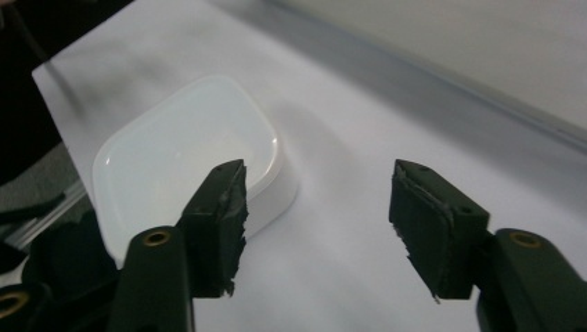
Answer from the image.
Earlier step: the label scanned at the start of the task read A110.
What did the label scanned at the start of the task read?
A110
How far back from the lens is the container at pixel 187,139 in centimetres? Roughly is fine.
About 20 cm.
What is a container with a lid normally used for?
Storing things
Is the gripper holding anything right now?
No, the gripper's jaws are open with nothing between them.
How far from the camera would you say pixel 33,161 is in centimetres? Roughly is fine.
About 114 cm.
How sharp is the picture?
The picture is rather soft and blurry.
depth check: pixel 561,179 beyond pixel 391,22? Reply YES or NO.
NO.
